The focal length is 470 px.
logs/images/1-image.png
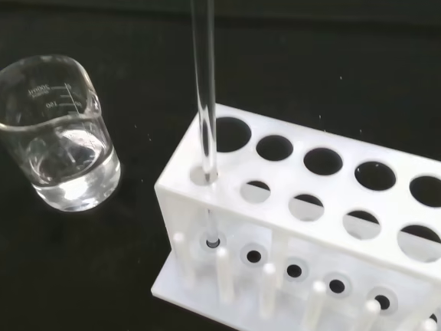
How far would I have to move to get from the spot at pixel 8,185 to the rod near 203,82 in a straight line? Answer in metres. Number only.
0.243

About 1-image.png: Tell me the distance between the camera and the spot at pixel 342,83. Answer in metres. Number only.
0.421

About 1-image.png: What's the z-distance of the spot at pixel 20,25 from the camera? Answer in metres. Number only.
0.493

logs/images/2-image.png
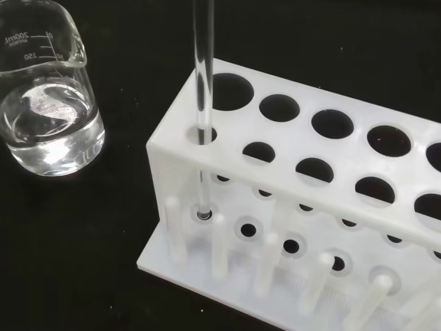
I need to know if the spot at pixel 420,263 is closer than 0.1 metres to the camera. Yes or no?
No.

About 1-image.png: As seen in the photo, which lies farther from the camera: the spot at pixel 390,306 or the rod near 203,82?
spot at pixel 390,306

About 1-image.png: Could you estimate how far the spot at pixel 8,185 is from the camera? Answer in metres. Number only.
0.371

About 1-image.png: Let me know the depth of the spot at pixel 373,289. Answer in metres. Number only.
0.301

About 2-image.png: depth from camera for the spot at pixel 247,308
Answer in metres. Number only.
0.268

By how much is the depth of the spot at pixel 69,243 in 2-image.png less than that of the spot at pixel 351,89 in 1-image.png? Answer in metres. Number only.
0.120

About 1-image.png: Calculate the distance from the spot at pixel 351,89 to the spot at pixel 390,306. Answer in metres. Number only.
0.197

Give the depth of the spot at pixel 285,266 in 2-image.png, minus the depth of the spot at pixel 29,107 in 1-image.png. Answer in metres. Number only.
-0.051

